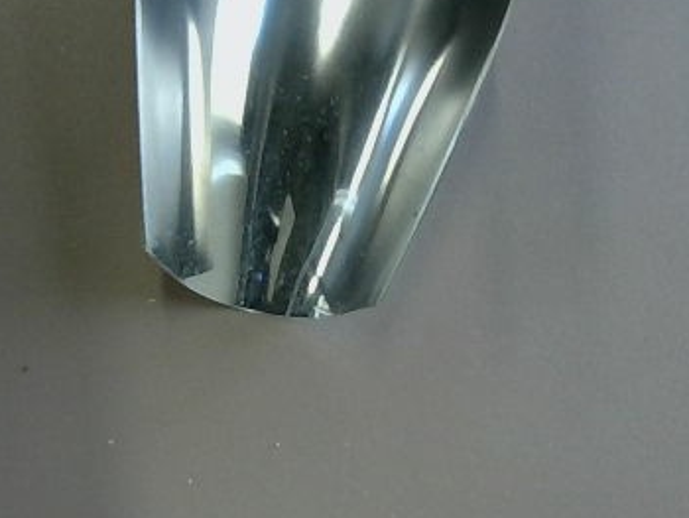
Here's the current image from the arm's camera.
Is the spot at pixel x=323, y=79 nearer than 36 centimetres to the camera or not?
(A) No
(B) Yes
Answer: (B)
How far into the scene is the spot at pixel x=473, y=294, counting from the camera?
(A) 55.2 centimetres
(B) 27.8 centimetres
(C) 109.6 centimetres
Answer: (B)
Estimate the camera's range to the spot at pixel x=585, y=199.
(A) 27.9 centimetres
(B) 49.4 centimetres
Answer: (A)
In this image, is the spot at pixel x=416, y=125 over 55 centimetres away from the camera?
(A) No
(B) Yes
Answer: (A)
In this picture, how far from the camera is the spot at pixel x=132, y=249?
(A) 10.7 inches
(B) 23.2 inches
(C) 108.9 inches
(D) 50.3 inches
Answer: (A)
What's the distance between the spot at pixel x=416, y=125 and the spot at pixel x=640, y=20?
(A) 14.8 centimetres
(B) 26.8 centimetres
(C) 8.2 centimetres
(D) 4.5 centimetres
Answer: (C)
